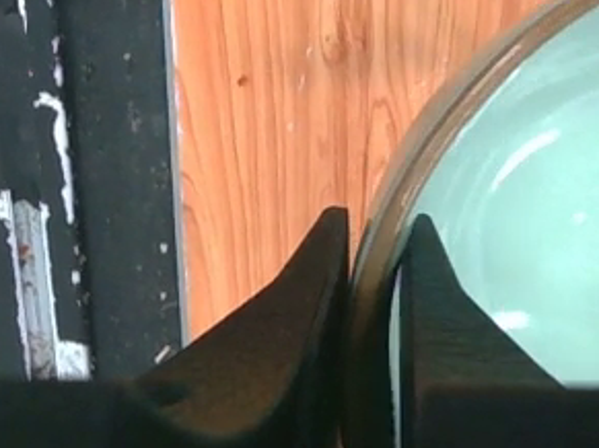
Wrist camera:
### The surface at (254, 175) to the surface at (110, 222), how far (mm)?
Just about 51 millimetres.

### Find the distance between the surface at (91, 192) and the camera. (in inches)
Its depth is about 12.2 inches.

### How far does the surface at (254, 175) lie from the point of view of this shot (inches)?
Close to 12.6 inches.

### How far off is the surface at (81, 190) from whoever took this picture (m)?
Around 0.307 metres.

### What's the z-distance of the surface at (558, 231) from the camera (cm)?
The camera is 16.0 centimetres from the surface at (558, 231).

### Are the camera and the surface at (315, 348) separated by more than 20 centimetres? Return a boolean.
false

